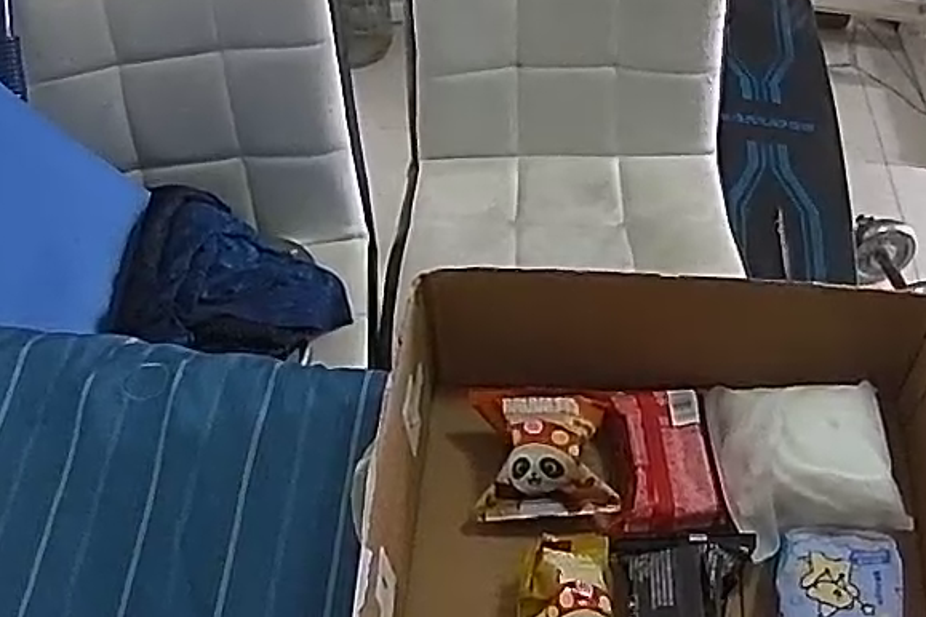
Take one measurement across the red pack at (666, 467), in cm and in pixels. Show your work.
Real size ≈ 9.1 cm
Edge pixels: (657, 391), (674, 531)
Size in the image = sqrt((674 - 657)^2 + (531 - 391)^2) = 141 px
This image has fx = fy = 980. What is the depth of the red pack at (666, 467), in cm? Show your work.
Distance from the camera = focal length * real size / size in the image = 980 * 9.1 / 141 = 63.2 cm
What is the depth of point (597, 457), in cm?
61.9
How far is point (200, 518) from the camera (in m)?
0.609
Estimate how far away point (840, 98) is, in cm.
210.6
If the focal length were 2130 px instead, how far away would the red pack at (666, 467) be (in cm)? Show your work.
Distance from the camera = focal length * real size / size in the image = 2130 * 9.1 / 141 = 137.5 cm
